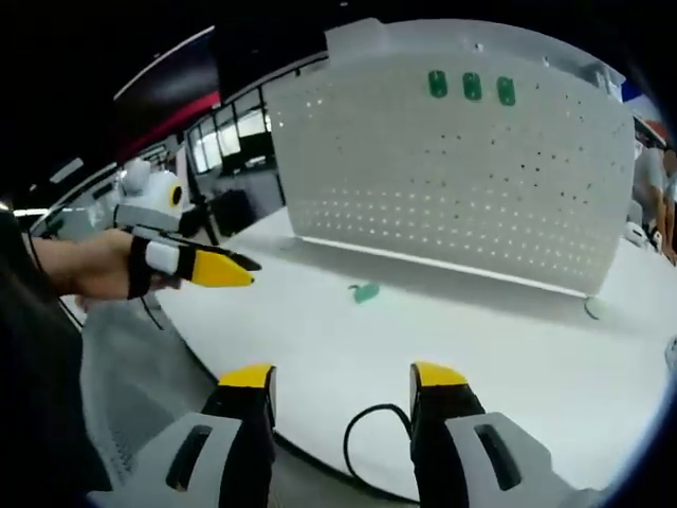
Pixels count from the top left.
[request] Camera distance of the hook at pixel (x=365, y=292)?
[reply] 0.343m
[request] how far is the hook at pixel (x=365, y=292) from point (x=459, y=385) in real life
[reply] 0.271m
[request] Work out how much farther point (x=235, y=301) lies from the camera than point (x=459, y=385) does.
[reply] 0.307m
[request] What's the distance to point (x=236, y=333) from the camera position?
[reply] 0.311m
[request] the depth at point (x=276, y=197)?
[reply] 2.403m
